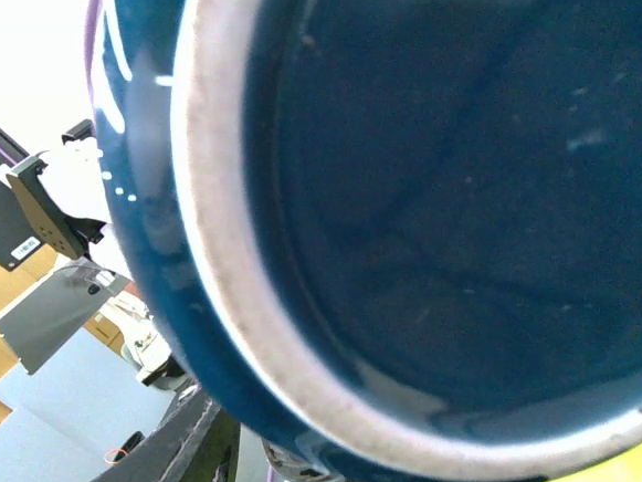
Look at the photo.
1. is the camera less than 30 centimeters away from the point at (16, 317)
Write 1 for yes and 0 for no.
0
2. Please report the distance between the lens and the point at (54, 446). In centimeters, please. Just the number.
234.0
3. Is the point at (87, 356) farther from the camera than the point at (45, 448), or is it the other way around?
point at (87, 356)
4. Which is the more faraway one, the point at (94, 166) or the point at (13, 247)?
point at (13, 247)
